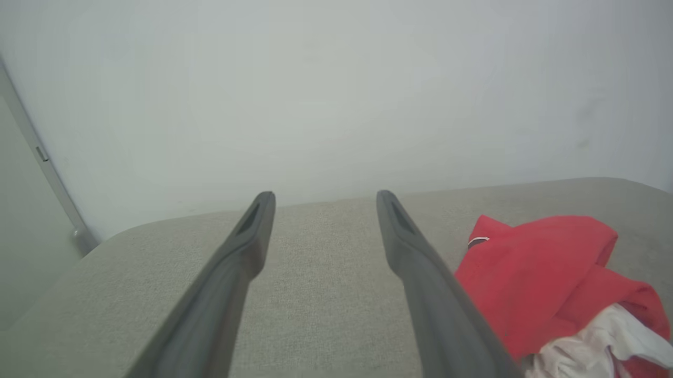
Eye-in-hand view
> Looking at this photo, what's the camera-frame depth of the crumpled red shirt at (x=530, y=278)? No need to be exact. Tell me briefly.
That's 20 cm.
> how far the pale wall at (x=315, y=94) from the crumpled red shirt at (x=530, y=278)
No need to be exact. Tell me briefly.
About 51 cm, straight-line.
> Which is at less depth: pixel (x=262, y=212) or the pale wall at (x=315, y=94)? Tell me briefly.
Going with pixel (x=262, y=212).
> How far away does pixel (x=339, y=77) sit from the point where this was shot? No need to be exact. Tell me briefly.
58 cm.
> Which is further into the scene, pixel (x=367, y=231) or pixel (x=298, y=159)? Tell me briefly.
Pixel (x=298, y=159) is more distant.
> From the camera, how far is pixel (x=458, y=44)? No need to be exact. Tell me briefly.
57 cm or so.
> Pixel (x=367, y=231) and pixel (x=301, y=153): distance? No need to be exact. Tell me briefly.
roughly 32 cm
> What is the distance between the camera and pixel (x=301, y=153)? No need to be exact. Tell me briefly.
Depth: 64 cm.
